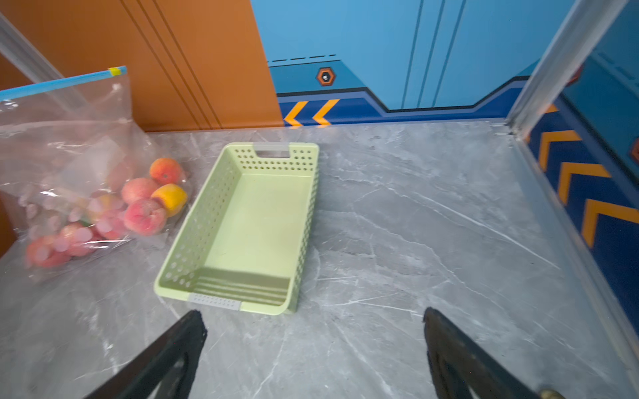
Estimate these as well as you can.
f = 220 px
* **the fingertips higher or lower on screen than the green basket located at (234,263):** lower
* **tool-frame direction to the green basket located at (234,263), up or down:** down
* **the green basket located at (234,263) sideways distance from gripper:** left by 5.9 inches
